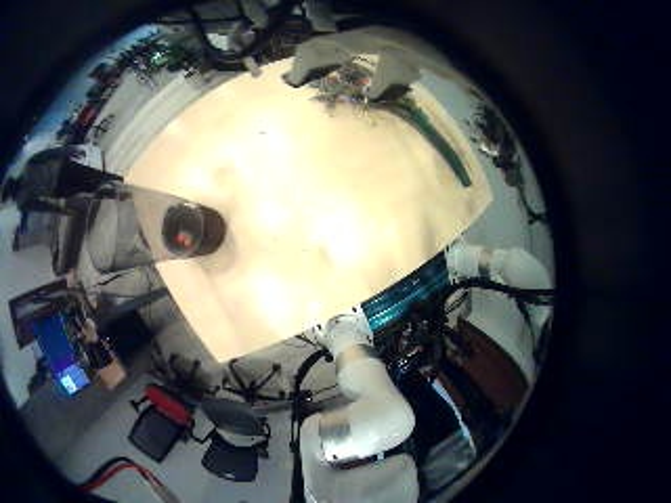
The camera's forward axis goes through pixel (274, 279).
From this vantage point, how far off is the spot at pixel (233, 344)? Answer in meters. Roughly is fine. Depth: 0.43m.
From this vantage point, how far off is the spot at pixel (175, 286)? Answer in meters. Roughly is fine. Depth: 0.41m.
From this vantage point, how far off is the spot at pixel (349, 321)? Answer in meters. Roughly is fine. Depth: 0.39m.
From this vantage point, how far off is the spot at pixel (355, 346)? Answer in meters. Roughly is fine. Depth: 0.29m.
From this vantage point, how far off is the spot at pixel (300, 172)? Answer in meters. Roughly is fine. Depth: 0.30m.
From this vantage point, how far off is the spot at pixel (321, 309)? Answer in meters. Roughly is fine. Depth: 0.36m.
